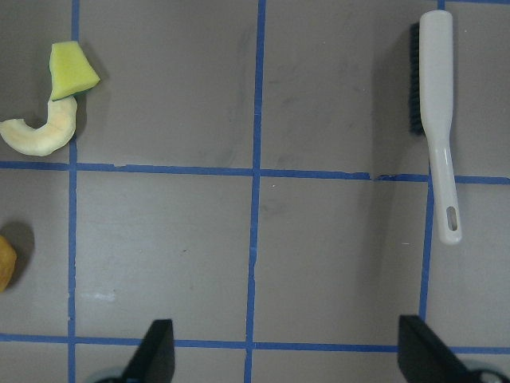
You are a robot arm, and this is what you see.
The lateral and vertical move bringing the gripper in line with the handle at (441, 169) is 21.1 centimetres to the right and 5.8 centimetres up.
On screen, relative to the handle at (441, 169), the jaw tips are lower.
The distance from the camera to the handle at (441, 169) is 44.6 centimetres.
